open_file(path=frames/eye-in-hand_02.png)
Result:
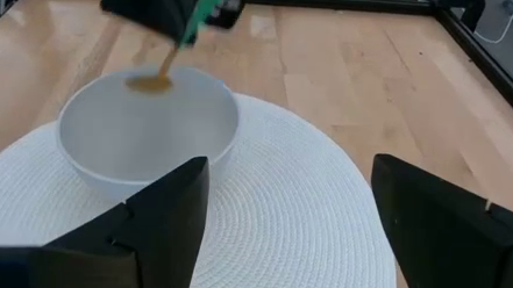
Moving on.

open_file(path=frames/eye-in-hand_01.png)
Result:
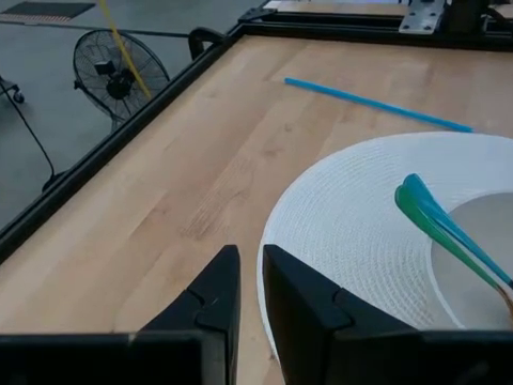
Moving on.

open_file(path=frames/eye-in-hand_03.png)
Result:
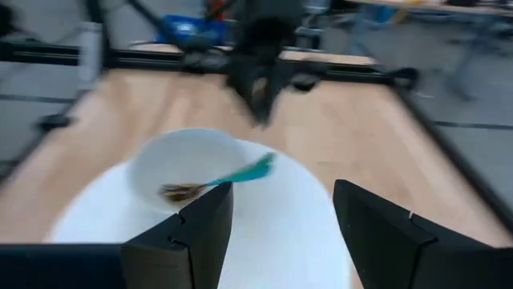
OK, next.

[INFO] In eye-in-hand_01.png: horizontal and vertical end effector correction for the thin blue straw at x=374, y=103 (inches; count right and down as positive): [7.9, -0.6]
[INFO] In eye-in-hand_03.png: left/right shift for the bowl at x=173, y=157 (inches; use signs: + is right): -5.1
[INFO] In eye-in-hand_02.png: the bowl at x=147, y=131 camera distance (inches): 14.4
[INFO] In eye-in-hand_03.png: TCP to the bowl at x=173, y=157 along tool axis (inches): 9.4
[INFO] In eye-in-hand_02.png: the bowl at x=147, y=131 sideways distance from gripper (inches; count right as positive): -4.5
